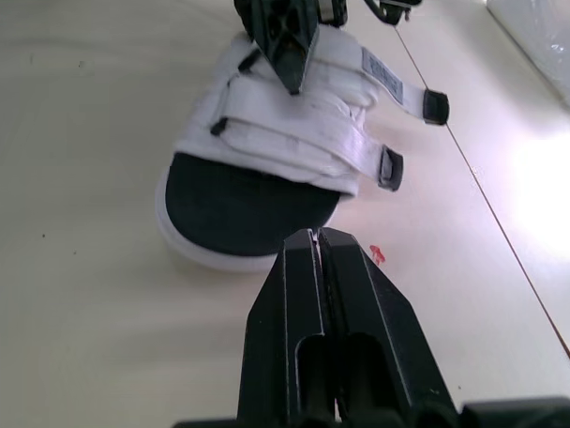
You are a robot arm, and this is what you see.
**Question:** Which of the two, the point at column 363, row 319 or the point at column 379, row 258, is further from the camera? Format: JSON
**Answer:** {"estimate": "point at column 379, row 258"}

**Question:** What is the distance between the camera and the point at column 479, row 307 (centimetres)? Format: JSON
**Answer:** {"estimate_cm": 24.0}

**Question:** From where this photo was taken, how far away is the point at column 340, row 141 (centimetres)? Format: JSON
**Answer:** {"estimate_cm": 19.0}

